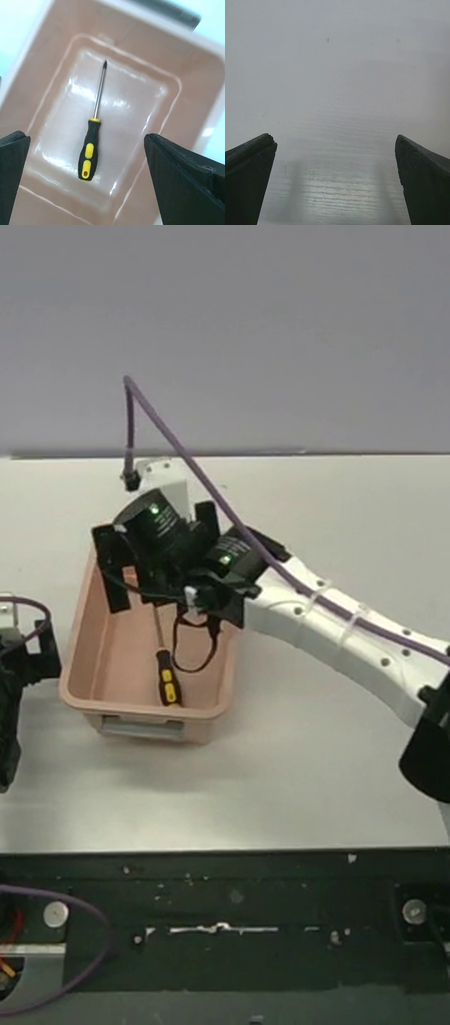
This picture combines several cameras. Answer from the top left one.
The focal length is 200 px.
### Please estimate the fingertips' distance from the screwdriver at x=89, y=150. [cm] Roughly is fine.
18

